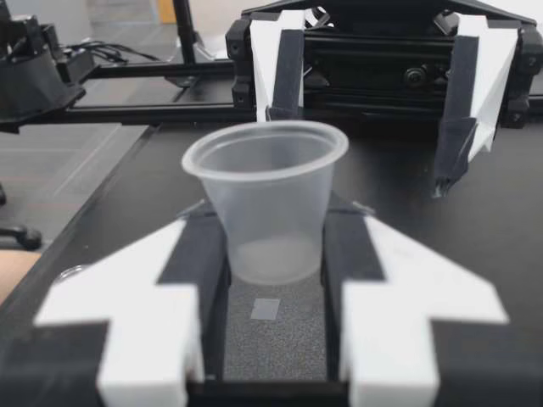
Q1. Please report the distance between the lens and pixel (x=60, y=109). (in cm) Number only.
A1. 74.7

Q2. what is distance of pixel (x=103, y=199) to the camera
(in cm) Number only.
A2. 55.4

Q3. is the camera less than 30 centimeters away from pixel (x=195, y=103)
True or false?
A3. false

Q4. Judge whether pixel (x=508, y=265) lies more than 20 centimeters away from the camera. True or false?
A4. true

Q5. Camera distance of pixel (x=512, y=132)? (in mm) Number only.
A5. 586

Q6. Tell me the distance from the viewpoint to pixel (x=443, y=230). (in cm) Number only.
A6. 45.2

